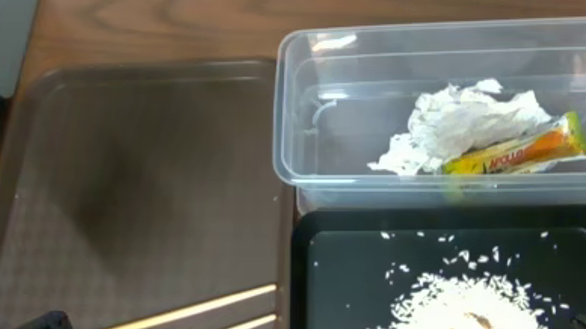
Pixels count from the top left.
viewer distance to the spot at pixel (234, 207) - 46.1 cm
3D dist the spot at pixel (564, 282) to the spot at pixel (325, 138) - 24.1 cm
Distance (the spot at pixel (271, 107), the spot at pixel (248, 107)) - 2.3 cm
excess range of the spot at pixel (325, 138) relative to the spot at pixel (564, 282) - 7.6 cm
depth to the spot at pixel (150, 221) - 46.8 cm
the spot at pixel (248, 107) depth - 49.7 cm
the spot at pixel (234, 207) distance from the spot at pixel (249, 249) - 4.3 cm
